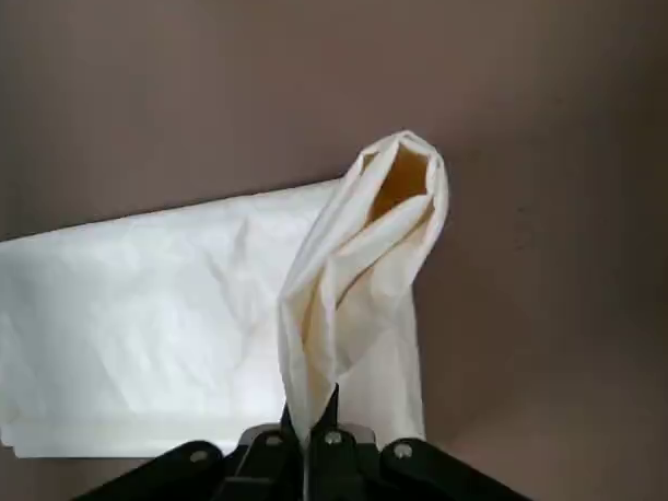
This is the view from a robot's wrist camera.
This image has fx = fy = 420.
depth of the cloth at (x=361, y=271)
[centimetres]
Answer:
around 15.0 centimeters
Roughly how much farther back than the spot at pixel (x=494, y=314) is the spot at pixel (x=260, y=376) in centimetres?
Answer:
around 6.0 centimeters
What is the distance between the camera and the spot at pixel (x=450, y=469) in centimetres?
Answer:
around 9.5 centimeters
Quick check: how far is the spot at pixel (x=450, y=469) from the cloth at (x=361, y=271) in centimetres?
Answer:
around 7.2 centimeters
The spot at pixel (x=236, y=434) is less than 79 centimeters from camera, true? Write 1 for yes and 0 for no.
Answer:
1
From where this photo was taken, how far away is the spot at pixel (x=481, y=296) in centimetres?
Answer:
around 33.2 centimeters
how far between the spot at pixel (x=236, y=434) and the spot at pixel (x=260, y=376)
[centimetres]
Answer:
around 6.7 centimeters
